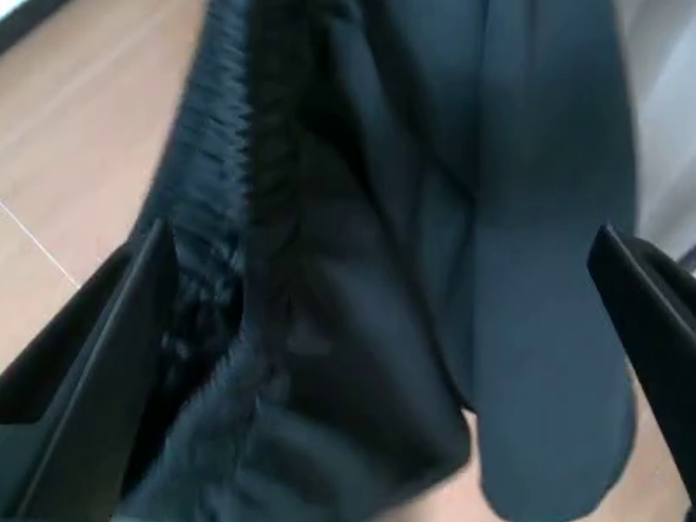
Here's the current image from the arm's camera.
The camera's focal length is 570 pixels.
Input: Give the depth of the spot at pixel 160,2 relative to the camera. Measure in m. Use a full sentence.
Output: The estimated depth of the spot at pixel 160,2 from the camera is 1.74 meters.
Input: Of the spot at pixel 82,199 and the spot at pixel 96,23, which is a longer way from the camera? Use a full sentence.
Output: In this photo, of the spot at pixel 82,199 and the spot at pixel 96,23, the more distant one is the spot at pixel 96,23.
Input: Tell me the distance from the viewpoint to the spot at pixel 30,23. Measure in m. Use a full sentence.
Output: As far as I can tell, the spot at pixel 30,23 is 1.70 meters from the camera.
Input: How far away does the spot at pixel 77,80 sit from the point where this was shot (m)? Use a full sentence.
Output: The camera sees the spot at pixel 77,80 at a depth of 1.65 meters.
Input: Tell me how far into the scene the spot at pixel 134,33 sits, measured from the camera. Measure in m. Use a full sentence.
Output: Measured from the camera, the spot at pixel 134,33 is 1.70 meters away.
